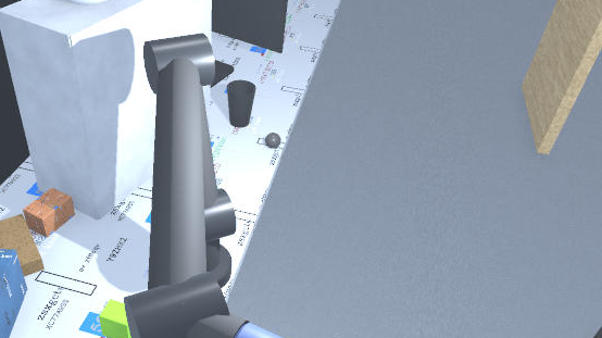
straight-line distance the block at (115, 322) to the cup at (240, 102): 710 mm
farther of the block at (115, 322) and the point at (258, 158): The point at (258, 158)
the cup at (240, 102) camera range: 1391 mm
